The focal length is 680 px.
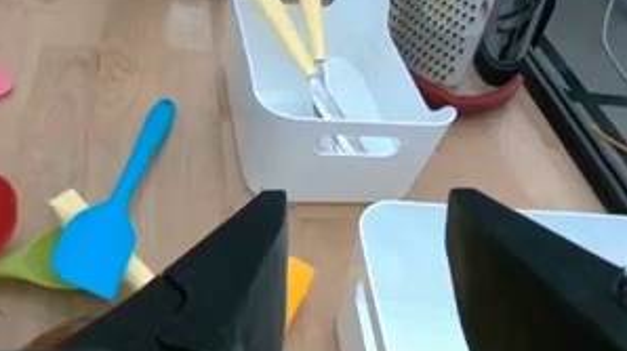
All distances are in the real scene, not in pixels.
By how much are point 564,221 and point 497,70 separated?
8.67 inches

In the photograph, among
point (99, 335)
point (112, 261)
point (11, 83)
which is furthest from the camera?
point (11, 83)

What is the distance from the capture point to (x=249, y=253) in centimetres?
8.1

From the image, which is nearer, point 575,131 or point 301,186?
point 301,186

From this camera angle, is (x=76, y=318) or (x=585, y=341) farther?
(x=76, y=318)

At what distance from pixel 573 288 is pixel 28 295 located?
1.180ft

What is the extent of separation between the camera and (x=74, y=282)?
1.140ft

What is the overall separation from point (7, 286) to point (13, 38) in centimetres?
24.6

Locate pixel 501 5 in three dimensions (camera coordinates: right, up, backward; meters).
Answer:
(0.152, 0.138, -0.539)

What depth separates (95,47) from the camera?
1.820ft

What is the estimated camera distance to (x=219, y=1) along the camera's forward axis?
0.654 metres

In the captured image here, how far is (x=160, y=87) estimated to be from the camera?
1.754ft

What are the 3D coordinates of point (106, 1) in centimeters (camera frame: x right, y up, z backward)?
(-19.2, 16.1, -61.0)

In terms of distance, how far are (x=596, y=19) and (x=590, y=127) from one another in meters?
2.731

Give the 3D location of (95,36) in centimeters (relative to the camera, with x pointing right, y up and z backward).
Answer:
(-18.5, 11.8, -56.4)

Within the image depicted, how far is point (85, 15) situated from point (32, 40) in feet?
0.201

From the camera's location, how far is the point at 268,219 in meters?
0.092

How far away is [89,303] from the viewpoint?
0.382 metres

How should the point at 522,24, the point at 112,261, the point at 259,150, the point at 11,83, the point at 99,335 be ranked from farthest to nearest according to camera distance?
the point at 522,24 > the point at 11,83 > the point at 259,150 > the point at 112,261 > the point at 99,335

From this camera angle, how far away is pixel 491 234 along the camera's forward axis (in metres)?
0.088

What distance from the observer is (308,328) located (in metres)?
0.406

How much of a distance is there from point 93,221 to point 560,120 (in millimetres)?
418

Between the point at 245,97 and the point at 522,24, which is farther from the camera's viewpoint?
the point at 522,24
